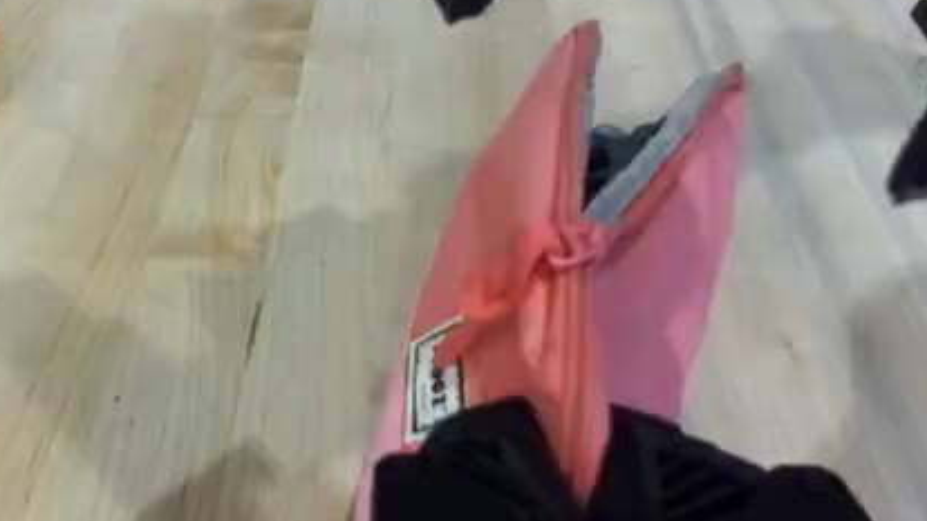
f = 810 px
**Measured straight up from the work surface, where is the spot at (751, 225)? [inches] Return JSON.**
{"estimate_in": 0.0}

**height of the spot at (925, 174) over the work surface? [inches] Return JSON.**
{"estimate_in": 6.2}

